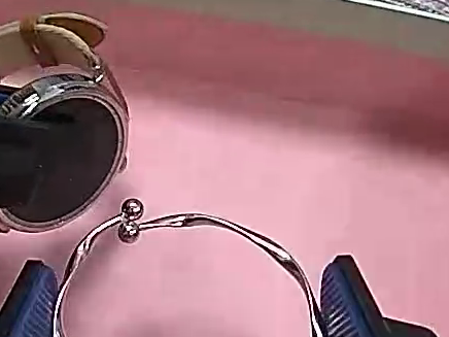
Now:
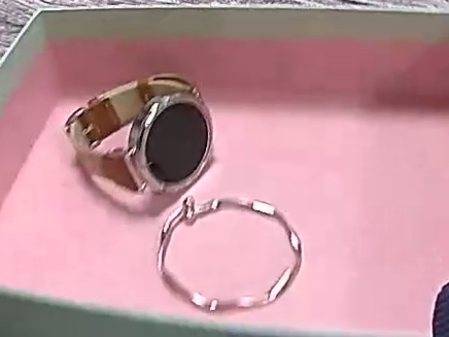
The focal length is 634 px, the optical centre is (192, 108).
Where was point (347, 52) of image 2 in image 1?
[358, 62]
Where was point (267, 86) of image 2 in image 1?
[235, 86]
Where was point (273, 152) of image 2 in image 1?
[230, 190]
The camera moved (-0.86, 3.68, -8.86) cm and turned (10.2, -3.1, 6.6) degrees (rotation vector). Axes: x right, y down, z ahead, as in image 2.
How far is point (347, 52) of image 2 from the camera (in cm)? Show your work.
Match in image 1: (358, 62)
Lens distortion: small
Corrected for the turn = (358, 62) rotated by (-10.2, 3.1, -6.6) degrees = (395, 154)
Shift in y = 154 - 52 = 102 px
Pixels from centre = 154 - 108 = 46 px
Depth = (focal length × move down - pixels from centre × move ahead) / shift = (634 × 3.68 - 46 × (-8.86)) / 102 = (2333.12 - (-407.56)) / 102 = 2740.68 / 102 = 26.9 cm
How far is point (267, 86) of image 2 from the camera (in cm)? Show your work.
Match in image 1: (235, 86)
Lens distortion: small
Corrected for the turn = (235, 86) rotated by (-10.2, 3.1, -6.6) degrees = (274, 193)
Shift in y = 193 - 86 = 107 px
Pixels from centre = 193 - 108 = 85 px
Depth = (focal length × move down - pixels from centre × move ahead) / shift = (634 × 3.68 - 85 × (-8.86)) / 107 = (2333.12 - (-753.1)) / 107 = 3086.22 / 107 = 28.8 cm
